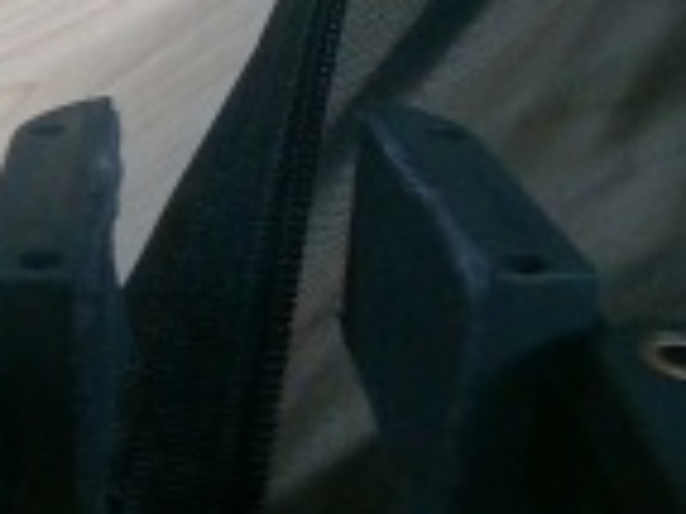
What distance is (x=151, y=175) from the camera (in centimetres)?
17.9

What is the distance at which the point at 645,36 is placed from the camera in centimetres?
19.8

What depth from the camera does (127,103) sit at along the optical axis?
184 millimetres

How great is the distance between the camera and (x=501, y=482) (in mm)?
84

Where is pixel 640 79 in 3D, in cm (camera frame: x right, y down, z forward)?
(5.1, -3.2, 19.5)

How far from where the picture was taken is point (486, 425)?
83mm

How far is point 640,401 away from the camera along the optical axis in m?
0.074

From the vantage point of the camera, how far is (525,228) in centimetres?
8.6

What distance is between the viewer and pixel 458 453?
0.273 ft

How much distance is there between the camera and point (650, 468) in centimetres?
6.9

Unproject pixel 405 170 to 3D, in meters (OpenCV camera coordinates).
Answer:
(0.005, -0.008, 0.094)
